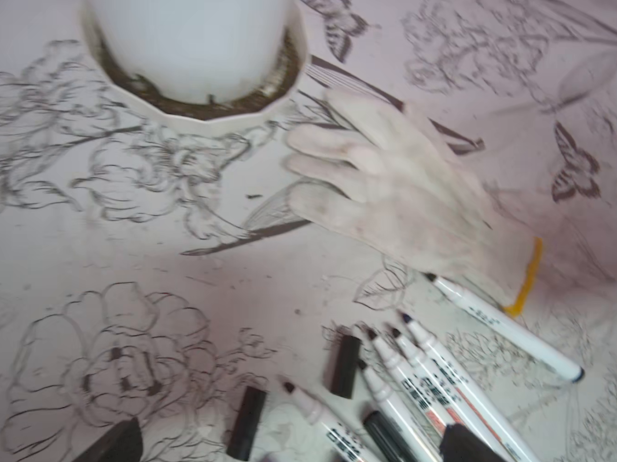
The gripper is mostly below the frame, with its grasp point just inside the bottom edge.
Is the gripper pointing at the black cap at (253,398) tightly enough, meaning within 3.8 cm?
no
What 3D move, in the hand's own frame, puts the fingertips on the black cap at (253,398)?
left 2.2 cm, down 5.3 cm and forward 6.1 cm
